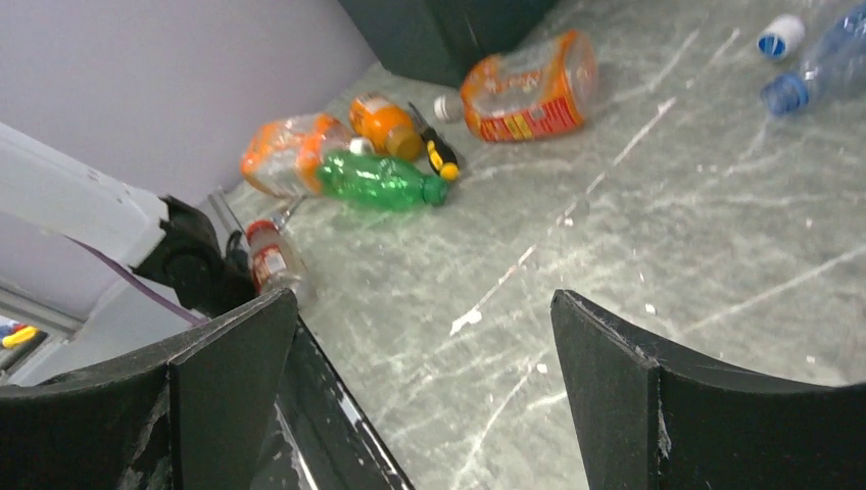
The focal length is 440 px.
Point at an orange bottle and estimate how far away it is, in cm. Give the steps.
Pixel: (380, 119)
Edge pixels: (373, 142), (402, 110)
Span in the image = √((402 - 373)² + (142 - 110)²) = 43 px
Actual span ≈ 5.4 cm
Distance from the camera = focal length · actual span / span in the image = 440 · 5.4 / 43 = 55.3 cm
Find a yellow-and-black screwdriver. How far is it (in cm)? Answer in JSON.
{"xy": [440, 152], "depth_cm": 51.1}
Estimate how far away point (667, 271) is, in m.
0.351
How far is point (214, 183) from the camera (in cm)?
73.3
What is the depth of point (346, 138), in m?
0.575
